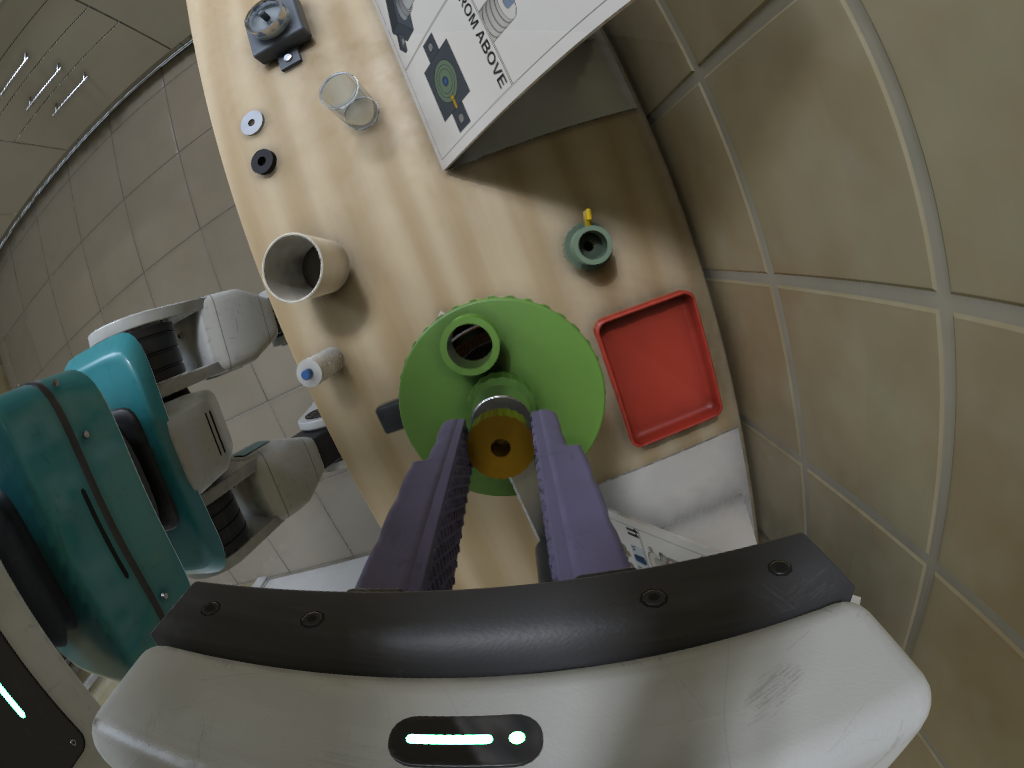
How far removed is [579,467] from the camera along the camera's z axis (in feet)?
0.46

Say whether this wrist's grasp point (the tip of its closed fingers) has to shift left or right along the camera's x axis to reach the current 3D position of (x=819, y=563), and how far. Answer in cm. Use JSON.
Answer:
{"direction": "right", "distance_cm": 6.0}

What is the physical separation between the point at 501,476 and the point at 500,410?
0.03m

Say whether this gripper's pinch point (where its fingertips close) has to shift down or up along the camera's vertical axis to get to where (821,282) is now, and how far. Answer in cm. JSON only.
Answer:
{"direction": "up", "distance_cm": 8.8}

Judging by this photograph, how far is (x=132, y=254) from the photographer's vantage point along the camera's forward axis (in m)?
1.14

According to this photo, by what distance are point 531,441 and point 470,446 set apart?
0.087 ft

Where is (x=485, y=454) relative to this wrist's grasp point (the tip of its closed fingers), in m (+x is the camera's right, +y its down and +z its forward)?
(-0.007, 0.006, -0.011)

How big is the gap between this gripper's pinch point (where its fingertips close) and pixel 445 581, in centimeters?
9.7

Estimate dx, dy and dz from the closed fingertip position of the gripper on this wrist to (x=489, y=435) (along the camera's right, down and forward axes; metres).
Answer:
(-0.005, -0.003, -0.014)

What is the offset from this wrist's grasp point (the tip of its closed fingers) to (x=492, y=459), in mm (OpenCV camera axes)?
(-4, 8, -11)

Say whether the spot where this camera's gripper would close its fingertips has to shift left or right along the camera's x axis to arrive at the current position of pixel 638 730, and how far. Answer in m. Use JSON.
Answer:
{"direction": "right", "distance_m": 0.020}

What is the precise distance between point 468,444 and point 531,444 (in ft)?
0.09

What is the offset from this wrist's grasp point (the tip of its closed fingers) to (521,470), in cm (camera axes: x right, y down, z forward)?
(0.9, 1.3, -0.9)

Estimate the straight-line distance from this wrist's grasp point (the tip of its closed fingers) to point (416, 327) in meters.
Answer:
0.23

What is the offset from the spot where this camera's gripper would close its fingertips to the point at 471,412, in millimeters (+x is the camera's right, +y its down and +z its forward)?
(-17, -10, 38)

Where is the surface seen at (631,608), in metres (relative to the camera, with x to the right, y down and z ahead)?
(0.019, 0.036, 0.064)

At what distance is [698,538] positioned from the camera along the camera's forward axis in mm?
424

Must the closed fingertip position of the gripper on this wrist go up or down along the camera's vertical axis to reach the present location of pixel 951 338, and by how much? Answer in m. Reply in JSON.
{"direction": "up", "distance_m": 0.046}

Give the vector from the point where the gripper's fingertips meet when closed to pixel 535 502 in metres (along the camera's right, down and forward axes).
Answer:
(0.018, 0.040, 0.034)

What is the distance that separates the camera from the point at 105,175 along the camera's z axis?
105.7 cm
